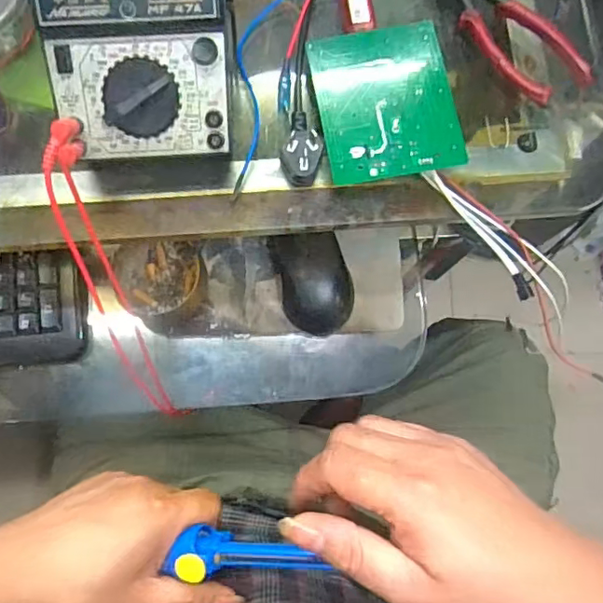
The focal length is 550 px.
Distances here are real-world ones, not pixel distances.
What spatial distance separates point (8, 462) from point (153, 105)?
95.2cm

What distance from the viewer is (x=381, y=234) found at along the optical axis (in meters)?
0.514

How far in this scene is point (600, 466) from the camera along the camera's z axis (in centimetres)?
139.9

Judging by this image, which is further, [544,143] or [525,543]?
[544,143]

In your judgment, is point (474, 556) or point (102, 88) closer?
point (474, 556)

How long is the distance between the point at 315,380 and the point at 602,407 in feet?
3.907

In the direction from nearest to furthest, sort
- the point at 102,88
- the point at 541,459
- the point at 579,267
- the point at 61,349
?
the point at 102,88
the point at 61,349
the point at 541,459
the point at 579,267

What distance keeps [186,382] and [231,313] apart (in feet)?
0.240

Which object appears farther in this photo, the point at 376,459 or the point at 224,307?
the point at 224,307

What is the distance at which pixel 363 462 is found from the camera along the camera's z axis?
0.274 metres

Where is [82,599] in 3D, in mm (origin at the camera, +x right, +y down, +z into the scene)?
(-123, 168, 301)

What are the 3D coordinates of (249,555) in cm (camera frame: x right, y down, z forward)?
(-3.3, 15.9, 34.1)

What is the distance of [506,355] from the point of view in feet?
2.032

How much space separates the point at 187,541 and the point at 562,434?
134.0cm

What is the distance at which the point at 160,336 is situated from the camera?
19.19 inches

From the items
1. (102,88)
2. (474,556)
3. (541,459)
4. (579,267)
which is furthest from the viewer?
(579,267)

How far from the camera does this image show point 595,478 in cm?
140.0

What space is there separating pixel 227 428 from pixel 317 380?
153 mm

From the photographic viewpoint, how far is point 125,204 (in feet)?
1.242

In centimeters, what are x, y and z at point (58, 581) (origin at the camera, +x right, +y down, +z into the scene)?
(-13.7, 15.7, 30.0)

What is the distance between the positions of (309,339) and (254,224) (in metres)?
0.148

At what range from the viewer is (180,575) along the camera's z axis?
0.322 m

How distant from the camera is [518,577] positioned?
0.845 feet
